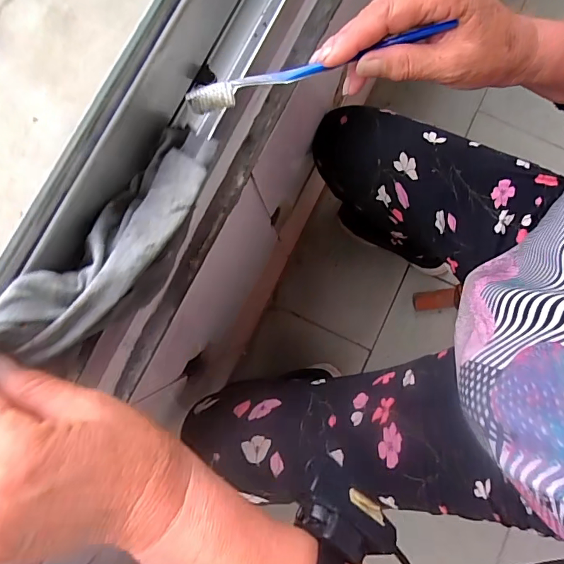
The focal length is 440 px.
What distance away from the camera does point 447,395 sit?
1.601 feet

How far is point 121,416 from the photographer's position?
244 millimetres

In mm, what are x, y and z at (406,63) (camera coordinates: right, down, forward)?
(77, -134, 250)

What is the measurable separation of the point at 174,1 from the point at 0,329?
0.702 ft

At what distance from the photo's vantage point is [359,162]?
0.517 metres

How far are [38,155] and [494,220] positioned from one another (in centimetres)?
127.4

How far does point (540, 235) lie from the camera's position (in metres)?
0.395

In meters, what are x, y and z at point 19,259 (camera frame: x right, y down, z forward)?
(-0.145, -0.014, 0.265)

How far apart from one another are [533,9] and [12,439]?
4.655 ft

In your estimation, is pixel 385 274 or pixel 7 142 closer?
pixel 385 274

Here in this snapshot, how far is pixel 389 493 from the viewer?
0.460 m

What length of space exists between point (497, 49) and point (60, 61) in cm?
137.3

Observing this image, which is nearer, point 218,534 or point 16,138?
point 218,534

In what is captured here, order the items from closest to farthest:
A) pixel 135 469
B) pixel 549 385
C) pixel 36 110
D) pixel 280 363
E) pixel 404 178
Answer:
1. pixel 135 469
2. pixel 549 385
3. pixel 404 178
4. pixel 280 363
5. pixel 36 110

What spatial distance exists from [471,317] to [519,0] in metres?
1.057

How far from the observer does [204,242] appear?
35.3cm

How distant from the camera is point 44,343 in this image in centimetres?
26.3

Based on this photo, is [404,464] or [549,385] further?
[404,464]

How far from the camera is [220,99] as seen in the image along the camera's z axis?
0.957 feet

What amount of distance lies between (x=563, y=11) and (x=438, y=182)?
1.067m

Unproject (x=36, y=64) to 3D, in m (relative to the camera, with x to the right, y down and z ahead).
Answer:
(-0.691, -0.625, 1.290)

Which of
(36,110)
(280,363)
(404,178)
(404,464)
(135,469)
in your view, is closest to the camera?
(135,469)

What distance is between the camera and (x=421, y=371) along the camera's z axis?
1.662ft
